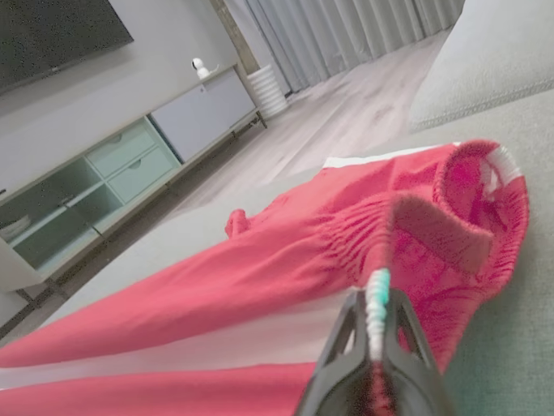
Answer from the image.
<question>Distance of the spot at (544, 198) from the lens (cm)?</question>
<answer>Somewhere near 20.7 centimeters.</answer>
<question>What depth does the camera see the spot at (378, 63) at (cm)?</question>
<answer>The depth is 341.2 centimeters.</answer>
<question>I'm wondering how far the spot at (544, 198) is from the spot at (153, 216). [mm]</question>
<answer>My estimate is 2554 millimeters.</answer>
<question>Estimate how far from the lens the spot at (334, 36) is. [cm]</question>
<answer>It's roughly 383.8 centimeters from the lens.</answer>
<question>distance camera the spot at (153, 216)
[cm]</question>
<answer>The camera is 260.9 centimeters from the spot at (153, 216).</answer>
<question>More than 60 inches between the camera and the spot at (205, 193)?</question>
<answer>Yes</answer>
